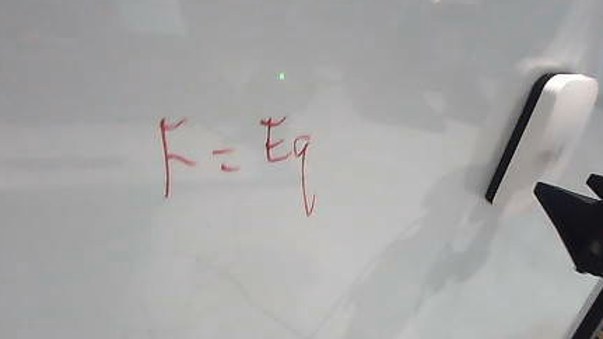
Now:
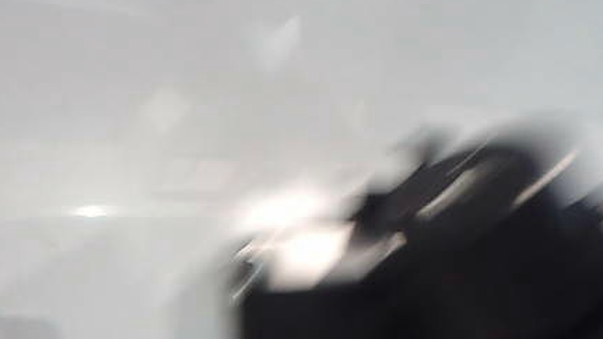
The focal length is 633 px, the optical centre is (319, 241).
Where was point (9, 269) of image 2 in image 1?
out of view
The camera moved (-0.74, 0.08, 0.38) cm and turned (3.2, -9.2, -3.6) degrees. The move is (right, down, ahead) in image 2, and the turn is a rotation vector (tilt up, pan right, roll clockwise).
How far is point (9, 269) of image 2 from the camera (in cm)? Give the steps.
Same point in image 1: out of view, so can't triangulate
Depth by eye ≈ 30.8 cm
